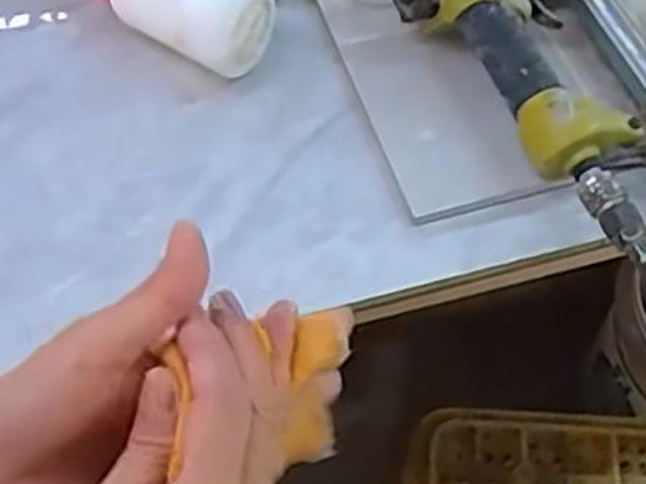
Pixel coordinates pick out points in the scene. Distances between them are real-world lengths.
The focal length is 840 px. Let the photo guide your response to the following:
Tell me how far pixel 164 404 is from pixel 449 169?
26.9 cm

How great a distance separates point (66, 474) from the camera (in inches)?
12.80

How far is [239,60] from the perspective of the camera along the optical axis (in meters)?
0.553

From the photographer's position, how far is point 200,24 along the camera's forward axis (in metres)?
0.553

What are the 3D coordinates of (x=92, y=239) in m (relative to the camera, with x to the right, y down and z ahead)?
(-0.131, -0.002, 0.501)

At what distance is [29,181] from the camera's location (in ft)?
1.694

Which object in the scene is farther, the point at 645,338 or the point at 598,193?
the point at 645,338

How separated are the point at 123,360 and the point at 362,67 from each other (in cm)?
32.1

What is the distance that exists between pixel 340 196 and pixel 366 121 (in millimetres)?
63

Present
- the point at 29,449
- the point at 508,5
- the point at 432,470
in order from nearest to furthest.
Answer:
the point at 29,449 < the point at 508,5 < the point at 432,470

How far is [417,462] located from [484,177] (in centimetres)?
41.5

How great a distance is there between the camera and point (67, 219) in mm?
505

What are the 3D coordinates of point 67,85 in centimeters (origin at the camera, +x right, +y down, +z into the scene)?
(-16.3, -10.2, 55.8)

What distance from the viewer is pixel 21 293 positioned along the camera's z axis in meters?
0.482

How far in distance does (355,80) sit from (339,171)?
80mm

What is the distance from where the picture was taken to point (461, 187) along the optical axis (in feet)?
1.694

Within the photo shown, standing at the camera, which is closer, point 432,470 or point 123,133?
point 123,133

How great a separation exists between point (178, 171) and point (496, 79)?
0.206 metres

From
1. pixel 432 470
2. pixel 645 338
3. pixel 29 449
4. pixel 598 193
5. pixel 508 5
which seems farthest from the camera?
pixel 645 338

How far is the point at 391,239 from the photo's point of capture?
50.4 centimetres

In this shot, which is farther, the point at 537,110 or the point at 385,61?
the point at 385,61

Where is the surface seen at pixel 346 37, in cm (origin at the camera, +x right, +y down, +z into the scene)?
(1.6, -14.2, 57.8)

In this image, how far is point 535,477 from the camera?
814mm
